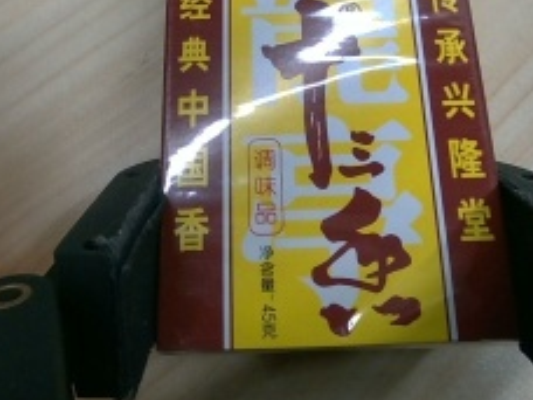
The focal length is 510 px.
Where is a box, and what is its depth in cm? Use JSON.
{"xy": [333, 251], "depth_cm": 7.7}
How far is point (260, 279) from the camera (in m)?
0.076
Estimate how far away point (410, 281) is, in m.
0.076
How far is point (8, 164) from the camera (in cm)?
11.4
